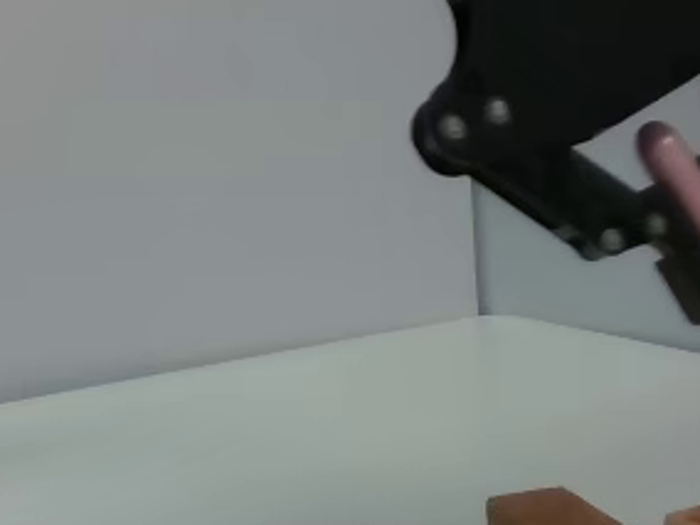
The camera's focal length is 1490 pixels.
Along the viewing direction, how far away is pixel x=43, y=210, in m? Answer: Maybe 0.873 m.
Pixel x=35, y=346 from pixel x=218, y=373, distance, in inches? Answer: I'd say 4.3 in.
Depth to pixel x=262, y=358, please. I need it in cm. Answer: The depth is 93.1 cm.
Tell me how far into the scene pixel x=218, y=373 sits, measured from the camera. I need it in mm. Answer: Close to 899 mm.
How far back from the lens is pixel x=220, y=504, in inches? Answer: Pixel x=220, y=504 sits about 25.0 in away.
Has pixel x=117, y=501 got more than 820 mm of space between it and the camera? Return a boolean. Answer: False
